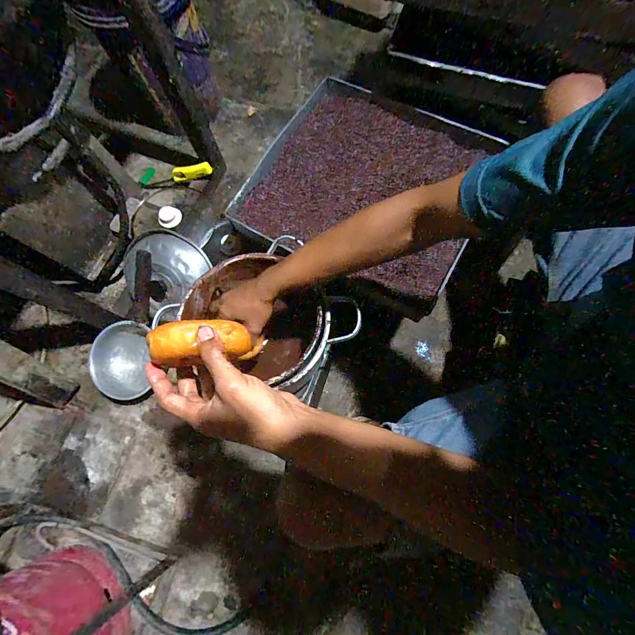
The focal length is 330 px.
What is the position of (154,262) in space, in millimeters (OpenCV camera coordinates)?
(-382, -128, 779)

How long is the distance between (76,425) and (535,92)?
1.237 m

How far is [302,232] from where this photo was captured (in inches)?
27.64

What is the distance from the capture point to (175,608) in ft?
2.318

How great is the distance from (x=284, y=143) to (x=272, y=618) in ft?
3.423

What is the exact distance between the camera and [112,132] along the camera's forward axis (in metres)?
1.012

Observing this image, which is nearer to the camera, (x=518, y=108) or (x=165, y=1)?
(x=518, y=108)

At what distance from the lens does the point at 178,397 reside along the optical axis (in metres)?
0.320

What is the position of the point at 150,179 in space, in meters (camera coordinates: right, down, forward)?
(-0.535, -0.442, 1.065)

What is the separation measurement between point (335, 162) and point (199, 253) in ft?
1.252

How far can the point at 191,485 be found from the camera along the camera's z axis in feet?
2.633

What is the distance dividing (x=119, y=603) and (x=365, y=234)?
2.860 ft

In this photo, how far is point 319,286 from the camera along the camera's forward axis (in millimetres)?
522

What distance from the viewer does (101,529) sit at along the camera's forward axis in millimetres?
749

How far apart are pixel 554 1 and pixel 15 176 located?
3.159 ft

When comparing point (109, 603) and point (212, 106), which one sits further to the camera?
point (212, 106)

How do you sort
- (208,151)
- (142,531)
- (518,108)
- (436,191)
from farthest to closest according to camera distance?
1. (208,151)
2. (142,531)
3. (518,108)
4. (436,191)

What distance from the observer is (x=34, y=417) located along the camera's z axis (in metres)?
0.834

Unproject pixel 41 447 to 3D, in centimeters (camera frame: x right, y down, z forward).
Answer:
(-67.3, 31.8, 80.9)

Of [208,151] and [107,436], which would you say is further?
[208,151]

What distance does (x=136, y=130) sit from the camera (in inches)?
40.68

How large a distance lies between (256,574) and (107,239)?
0.889m

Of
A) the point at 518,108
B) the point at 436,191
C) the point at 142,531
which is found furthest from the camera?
the point at 142,531
